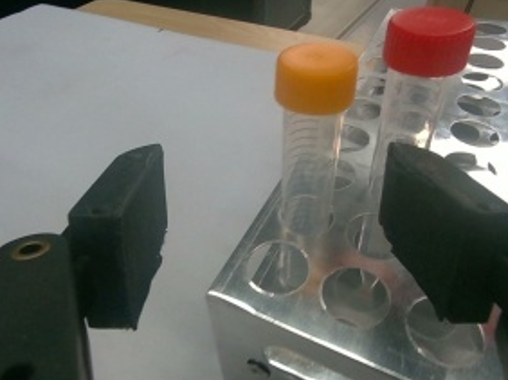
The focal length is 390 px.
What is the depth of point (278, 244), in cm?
12.4
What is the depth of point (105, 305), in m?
0.071
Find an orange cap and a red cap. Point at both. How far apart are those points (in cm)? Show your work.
Orange cap: pixel (317, 65), depth ~ 9.5 cm
Red cap: pixel (431, 31), depth ~ 9.4 cm
Difference across the image ~ 2.8 cm
Depth difference = 9.5 - 9.4 = 0.1 cm
Total distance = sqrt(difference across the image**2 + depth difference**2) = sqrt(2.8**2 + 0.1**2) = 2.8 cm
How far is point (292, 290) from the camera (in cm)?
11.2
